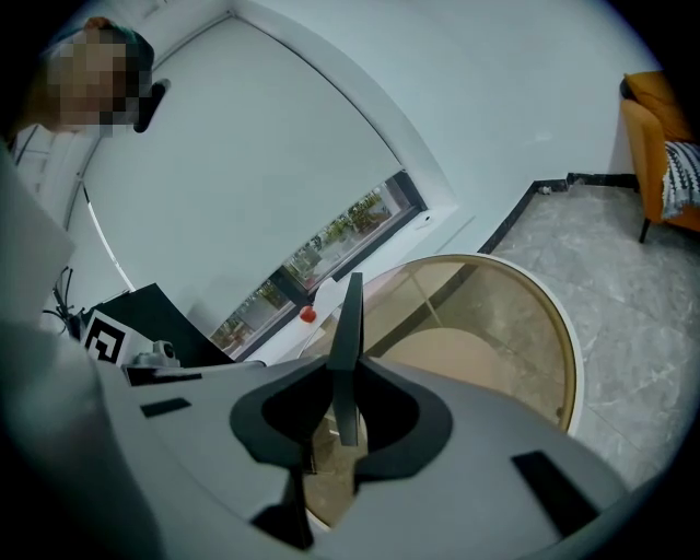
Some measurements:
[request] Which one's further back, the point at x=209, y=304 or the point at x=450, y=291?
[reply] The point at x=209, y=304
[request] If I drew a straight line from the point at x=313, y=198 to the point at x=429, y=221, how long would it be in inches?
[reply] Around 22.6 inches
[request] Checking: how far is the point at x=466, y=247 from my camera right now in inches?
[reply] Around 29.7 inches
